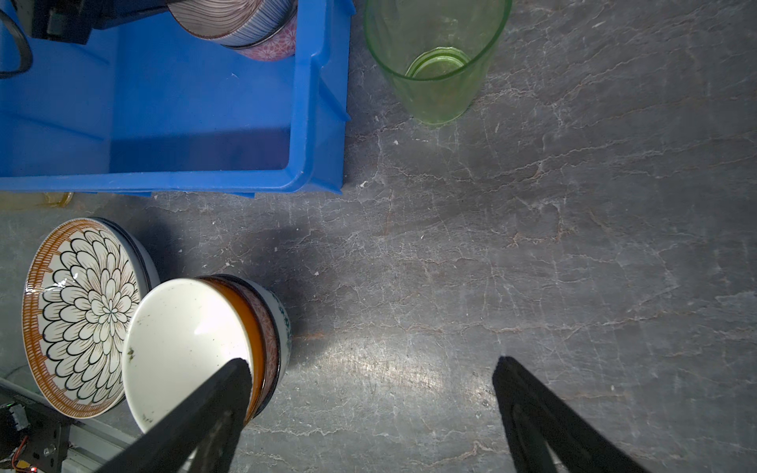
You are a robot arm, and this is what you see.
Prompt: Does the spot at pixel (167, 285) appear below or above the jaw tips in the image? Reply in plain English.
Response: In the image, the spot at pixel (167, 285) is above the jaw tips.

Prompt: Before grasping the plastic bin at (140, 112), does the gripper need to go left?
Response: Yes

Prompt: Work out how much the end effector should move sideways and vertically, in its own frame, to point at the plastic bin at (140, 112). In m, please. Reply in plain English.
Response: To center the plastic bin at (140, 112) on the tool axis, the gripper moves 0.291 m left and 0.057 m up.

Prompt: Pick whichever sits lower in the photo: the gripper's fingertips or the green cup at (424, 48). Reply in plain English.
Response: In the photo, the gripper's fingertips appear lower than the green cup at (424, 48).

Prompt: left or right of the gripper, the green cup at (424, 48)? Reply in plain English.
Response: Relative to the gripper, the green cup at (424, 48) is on the right.

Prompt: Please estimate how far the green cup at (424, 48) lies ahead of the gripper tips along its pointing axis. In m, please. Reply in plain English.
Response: To be level with the green cup at (424, 48), the gripper must still advance 0.212 m.

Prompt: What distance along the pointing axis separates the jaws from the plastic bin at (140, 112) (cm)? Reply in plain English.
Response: Along the gripper's pointing direction, the plastic bin at (140, 112) lies ahead of the fingertips by 30.4 cm.

